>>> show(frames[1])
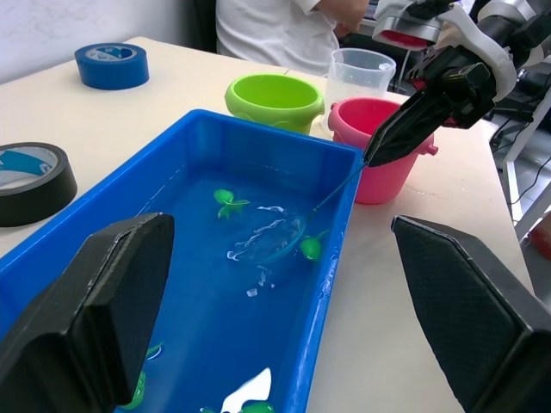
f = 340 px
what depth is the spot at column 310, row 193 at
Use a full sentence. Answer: From the look of it, the spot at column 310, row 193 is 0.358 metres from the camera.
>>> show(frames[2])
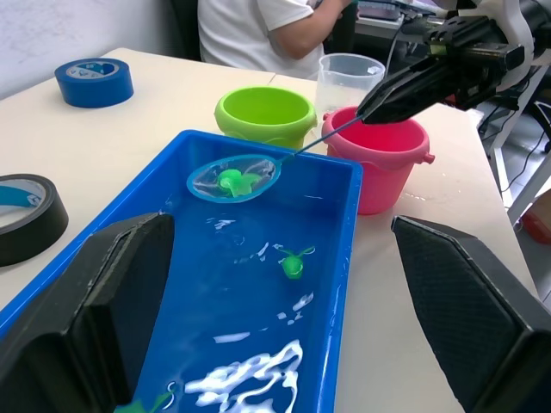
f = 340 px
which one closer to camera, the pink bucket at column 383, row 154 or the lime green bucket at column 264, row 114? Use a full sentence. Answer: Of the lime green bucket at column 264, row 114 and the pink bucket at column 383, row 154, the one nearer the lens is the pink bucket.
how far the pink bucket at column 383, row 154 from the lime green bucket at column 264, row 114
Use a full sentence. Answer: The Euclidean distance from the pink bucket at column 383, row 154 to the lime green bucket at column 264, row 114 measures 0.188 metres.
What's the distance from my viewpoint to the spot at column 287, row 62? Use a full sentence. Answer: The range from the camera to the spot at column 287, row 62 is 0.951 metres.
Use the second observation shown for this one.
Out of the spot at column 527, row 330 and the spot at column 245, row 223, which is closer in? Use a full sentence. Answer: Of the spot at column 527, row 330 and the spot at column 245, row 223, nearest the camera position is the spot at column 527, row 330.
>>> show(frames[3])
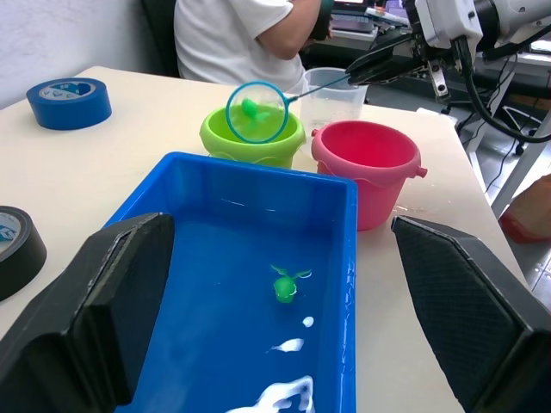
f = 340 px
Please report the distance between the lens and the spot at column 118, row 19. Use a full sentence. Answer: The spot at column 118, row 19 lies at roughly 0.896 metres from the camera.
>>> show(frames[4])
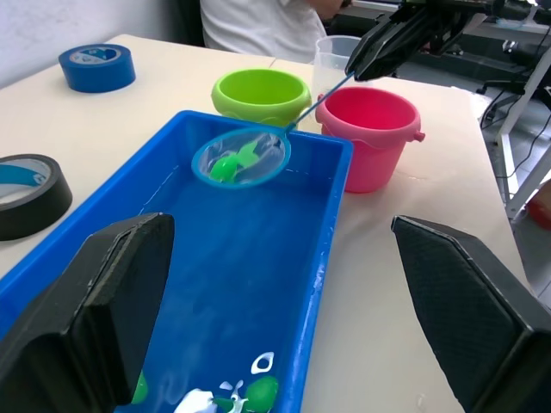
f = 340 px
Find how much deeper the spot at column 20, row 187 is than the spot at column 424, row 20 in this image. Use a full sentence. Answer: The range offset of the spot at column 20, row 187 beyond the spot at column 424, row 20 is 0.094 metres.
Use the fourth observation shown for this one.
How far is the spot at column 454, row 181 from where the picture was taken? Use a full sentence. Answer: Seen from the camera, the spot at column 454, row 181 lies at a depth of 0.423 metres.
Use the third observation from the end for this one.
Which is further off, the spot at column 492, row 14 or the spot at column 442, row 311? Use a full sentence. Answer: Comparing the spot at column 442, row 311 and the spot at column 492, row 14, the more distant object is the spot at column 492, row 14.
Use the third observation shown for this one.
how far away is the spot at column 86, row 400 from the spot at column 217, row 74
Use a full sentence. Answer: The spot at column 217, row 74 and the spot at column 86, row 400 are 0.983 metres apart.
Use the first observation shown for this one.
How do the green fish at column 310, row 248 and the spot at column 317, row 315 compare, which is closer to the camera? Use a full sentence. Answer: The green fish at column 310, row 248 and the spot at column 317, row 315 differ in depth, and the closer of them is the spot at column 317, row 315.
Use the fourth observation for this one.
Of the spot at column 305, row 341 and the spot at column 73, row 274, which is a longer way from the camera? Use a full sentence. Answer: Between the spot at column 305, row 341 and the spot at column 73, row 274, the more distant from the lens is the spot at column 305, row 341.
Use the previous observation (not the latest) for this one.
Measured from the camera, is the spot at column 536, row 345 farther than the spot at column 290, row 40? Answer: No
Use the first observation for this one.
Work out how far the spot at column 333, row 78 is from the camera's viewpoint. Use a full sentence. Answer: The camera sees the spot at column 333, row 78 at a depth of 0.499 metres.
